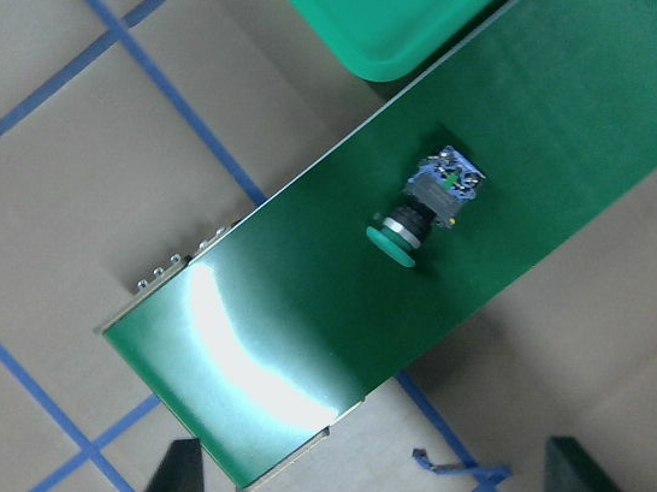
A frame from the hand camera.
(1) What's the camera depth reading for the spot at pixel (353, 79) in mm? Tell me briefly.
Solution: Close to 434 millimetres.
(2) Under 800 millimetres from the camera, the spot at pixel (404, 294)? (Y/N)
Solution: Y
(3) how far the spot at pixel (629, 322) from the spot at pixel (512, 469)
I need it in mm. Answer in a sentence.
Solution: They're about 162 millimetres apart.
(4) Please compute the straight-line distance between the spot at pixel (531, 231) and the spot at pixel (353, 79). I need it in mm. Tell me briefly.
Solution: approx 178 millimetres
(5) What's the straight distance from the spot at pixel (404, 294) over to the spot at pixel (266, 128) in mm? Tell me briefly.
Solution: Close to 170 millimetres.
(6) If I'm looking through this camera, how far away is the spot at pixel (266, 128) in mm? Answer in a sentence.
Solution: The camera is 436 millimetres from the spot at pixel (266, 128).
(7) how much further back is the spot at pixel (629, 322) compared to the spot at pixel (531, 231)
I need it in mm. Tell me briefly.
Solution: By about 89 millimetres.
